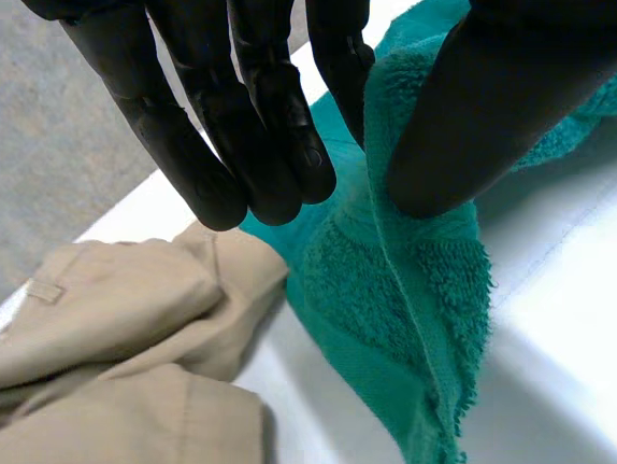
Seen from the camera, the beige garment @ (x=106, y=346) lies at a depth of 21.9 cm.
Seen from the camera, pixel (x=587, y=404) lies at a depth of 14.7 cm.
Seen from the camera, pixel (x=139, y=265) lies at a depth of 25.7 cm.
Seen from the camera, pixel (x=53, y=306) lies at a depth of 35.7 cm.
